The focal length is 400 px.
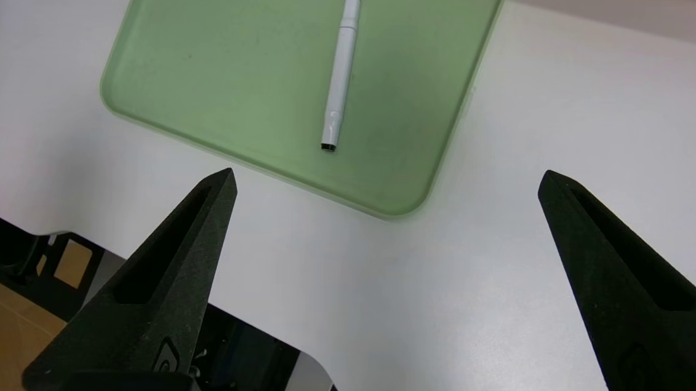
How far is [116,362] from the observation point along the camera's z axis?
0.064 m

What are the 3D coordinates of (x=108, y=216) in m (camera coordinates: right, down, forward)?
(-0.263, 0.023, 0.436)

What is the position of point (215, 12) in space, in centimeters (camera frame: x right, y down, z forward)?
(-14.2, -19.5, 42.8)

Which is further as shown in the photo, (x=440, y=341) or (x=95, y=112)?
(x=95, y=112)

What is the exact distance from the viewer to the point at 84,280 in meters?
0.563

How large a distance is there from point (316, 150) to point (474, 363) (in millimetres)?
235

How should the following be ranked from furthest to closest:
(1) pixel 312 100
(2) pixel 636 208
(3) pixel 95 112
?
(3) pixel 95 112 → (1) pixel 312 100 → (2) pixel 636 208

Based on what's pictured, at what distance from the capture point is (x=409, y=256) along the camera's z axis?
354 millimetres

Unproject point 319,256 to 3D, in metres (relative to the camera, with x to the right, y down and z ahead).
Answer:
(-0.027, 0.057, 0.374)

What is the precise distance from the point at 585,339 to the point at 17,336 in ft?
5.915

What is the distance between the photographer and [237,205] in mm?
400

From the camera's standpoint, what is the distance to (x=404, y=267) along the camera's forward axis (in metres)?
0.354

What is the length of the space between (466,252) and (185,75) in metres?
0.339

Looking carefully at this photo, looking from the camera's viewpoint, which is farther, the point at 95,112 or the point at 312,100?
the point at 95,112

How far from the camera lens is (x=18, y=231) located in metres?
0.546

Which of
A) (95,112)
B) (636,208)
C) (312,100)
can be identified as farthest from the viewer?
(95,112)

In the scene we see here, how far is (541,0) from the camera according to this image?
1.151ft

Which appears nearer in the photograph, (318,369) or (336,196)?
(336,196)

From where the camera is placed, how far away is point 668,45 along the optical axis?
323 mm

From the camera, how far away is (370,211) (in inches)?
14.37

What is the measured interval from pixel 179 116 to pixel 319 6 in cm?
18.5

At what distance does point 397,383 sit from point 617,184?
0.249 m

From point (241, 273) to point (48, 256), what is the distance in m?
0.381
